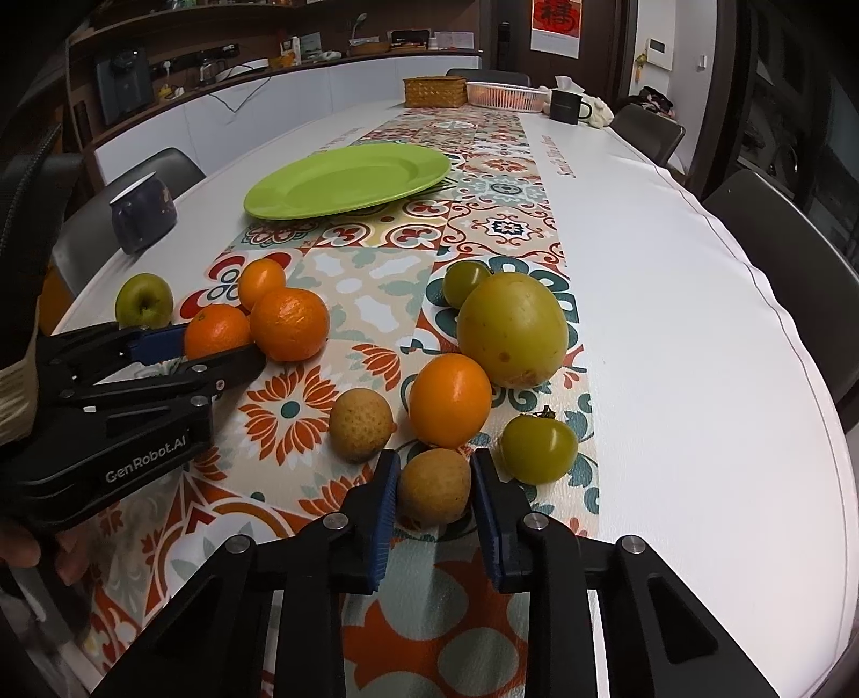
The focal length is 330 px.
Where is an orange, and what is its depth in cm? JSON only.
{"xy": [451, 391], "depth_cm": 11.9}
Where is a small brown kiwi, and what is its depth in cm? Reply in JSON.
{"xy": [362, 425], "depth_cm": 11.8}
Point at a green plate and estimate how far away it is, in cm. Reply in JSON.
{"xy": [341, 180], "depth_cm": 31.1}
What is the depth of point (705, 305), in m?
0.199
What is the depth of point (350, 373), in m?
0.159
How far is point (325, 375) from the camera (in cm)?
15.9
